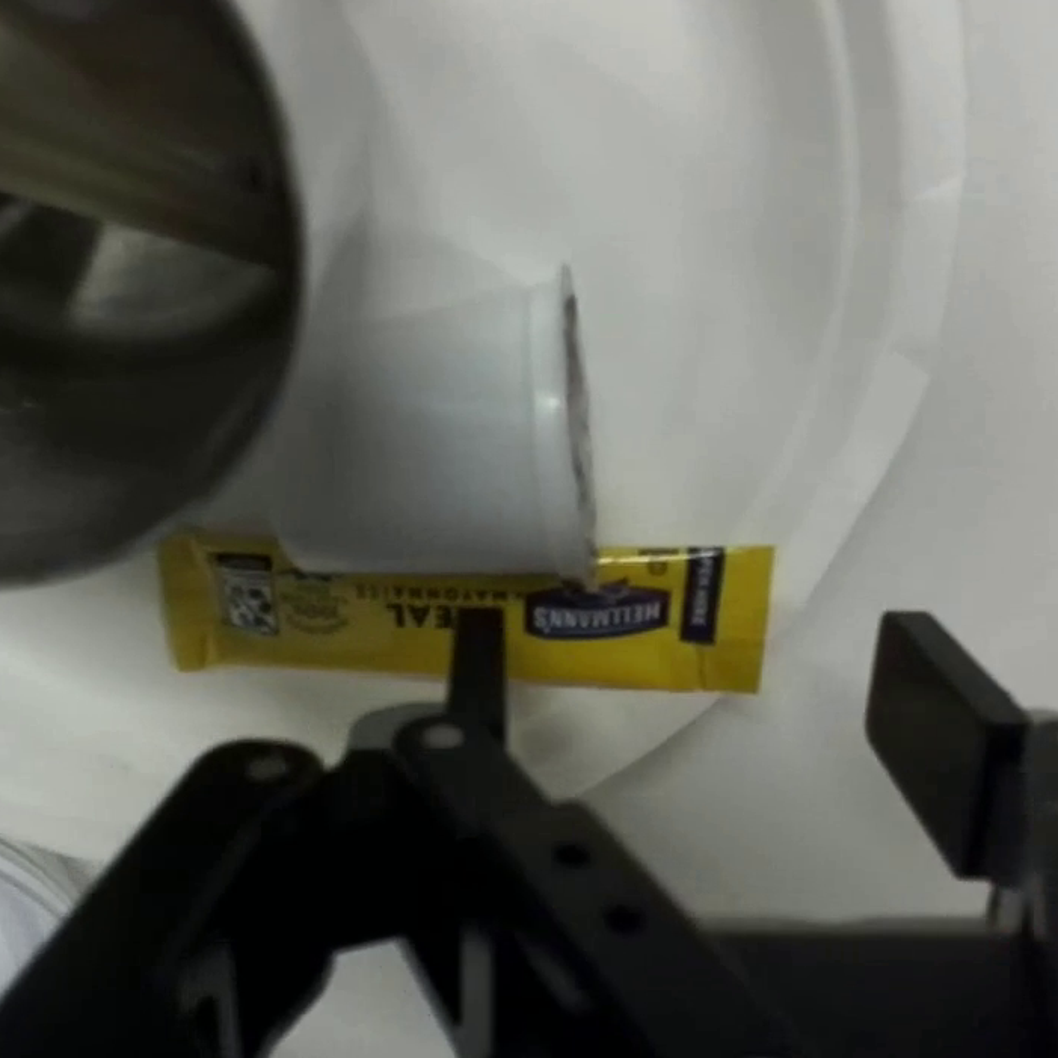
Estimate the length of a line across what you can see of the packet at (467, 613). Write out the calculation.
True size ≈ 10.7 cm
Endpoints: (162, 607), (767, 620)
Apparent size = √((767 - 162)² + (620 - 607)²) = 605 px
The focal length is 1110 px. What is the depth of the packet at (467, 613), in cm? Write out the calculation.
Depth = focal length · true size / apparent size = 1110 · 10.7 / 605 = 19.6 cm
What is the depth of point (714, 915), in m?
0.256
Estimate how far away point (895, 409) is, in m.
0.180
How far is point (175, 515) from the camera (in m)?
0.102
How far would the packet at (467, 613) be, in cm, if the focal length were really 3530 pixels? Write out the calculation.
Depth = focal length · true size / apparent size = 3530 · 10.7 / 605 = 62.4 cm
